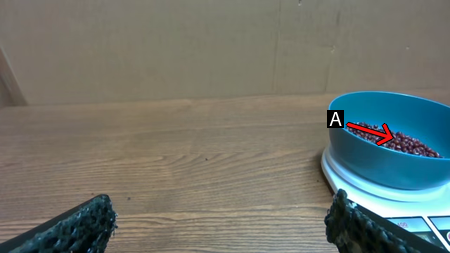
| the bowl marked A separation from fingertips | 33 cm |
